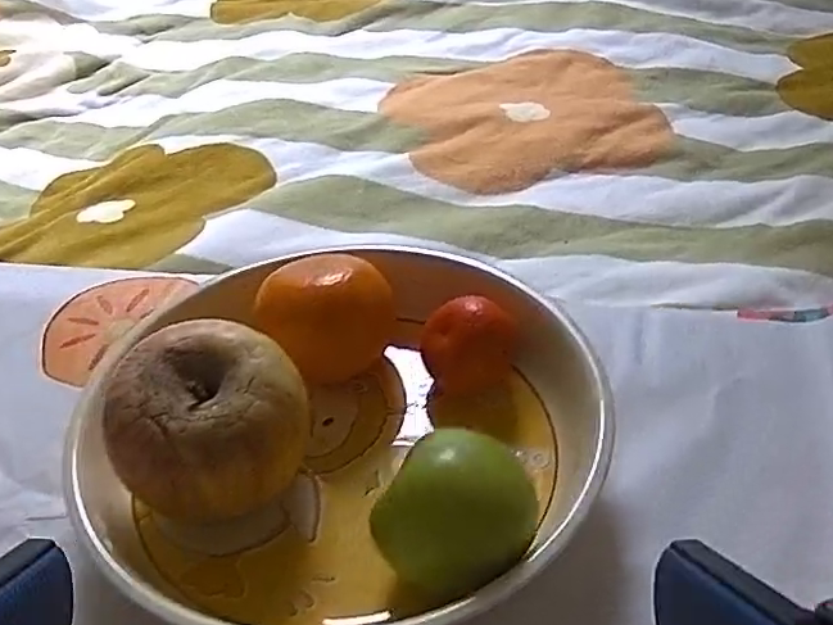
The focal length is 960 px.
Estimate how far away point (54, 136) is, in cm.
104.7
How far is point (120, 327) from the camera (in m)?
0.455
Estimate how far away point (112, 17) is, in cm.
126.9
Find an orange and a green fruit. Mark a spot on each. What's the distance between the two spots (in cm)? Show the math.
Orange: at (331, 308), depth ≈ 37.8 cm
Green fruit: at (460, 511), depth ≈ 28.8 cm
Offset across the image ≈ 7.5 cm
Depth offset = 37.8 - 28.8 = 9.0 cm
Distance = sqrt(offset across the image^2 + depth offset^2) = sqrt(7.5^2 + 9.0^2) = 11.7 cm
